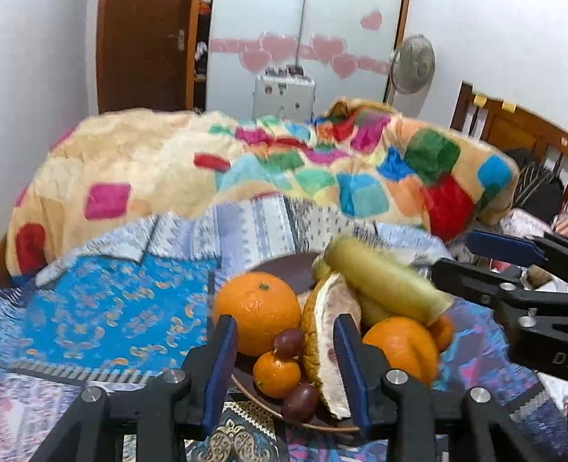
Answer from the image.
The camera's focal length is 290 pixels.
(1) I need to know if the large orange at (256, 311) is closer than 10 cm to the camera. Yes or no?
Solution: no
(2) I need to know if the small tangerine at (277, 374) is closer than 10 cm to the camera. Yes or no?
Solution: no
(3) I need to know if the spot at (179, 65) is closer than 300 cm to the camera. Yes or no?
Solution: yes
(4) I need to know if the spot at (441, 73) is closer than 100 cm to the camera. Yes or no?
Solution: no
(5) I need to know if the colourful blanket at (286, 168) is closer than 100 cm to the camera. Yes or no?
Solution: yes
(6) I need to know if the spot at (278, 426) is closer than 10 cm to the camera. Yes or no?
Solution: no
